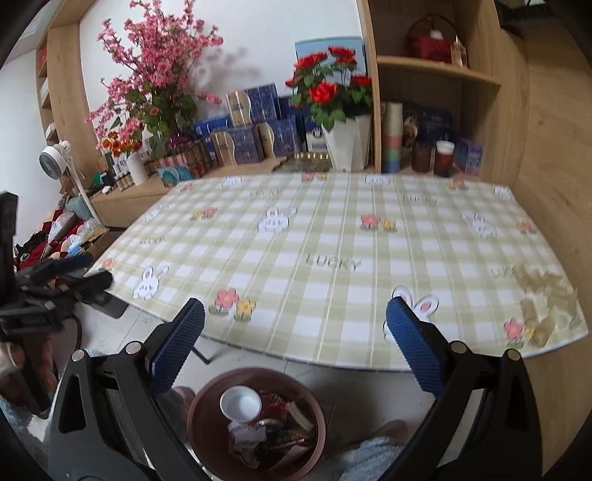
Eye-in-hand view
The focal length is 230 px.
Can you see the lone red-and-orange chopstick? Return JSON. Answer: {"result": false}
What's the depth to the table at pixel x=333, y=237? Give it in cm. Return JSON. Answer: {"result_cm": 43.4}
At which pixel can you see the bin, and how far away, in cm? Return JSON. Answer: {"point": [207, 407], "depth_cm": 34.8}
